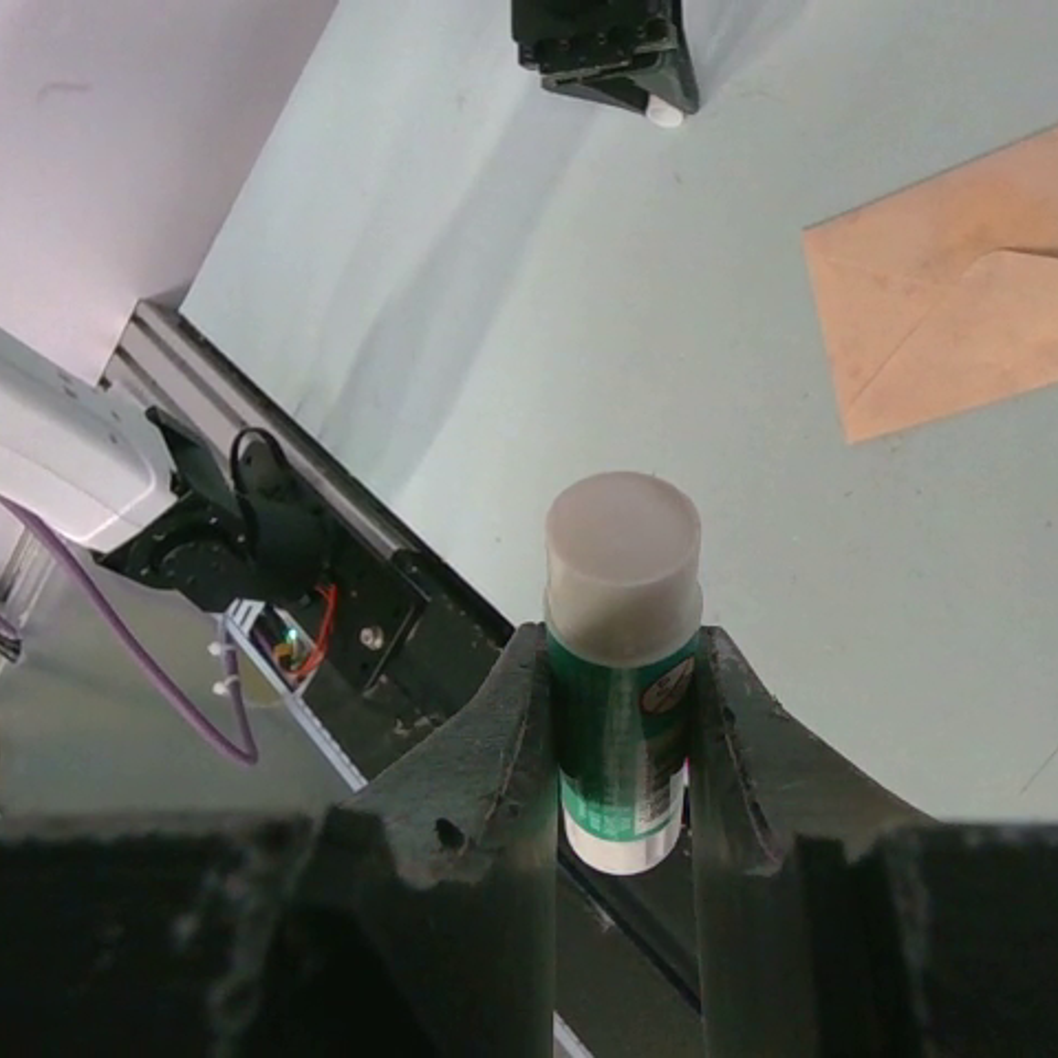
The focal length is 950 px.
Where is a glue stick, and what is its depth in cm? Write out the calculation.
Pixel: (620, 519)
Edge pixels: (552, 673), (693, 673)
Size in the image = 693 − 552 = 141 px
Actual size ≈ 1.7 cm
Depth = focal length × actual size / size in the image = 950 × 1.7 / 141 = 11.5 cm
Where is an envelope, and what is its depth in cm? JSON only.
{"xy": [1023, 274], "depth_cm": 40.5}
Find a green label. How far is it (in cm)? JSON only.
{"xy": [620, 706], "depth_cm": 11.3}
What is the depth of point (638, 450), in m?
0.494
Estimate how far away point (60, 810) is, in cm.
71.1
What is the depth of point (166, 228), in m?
0.737
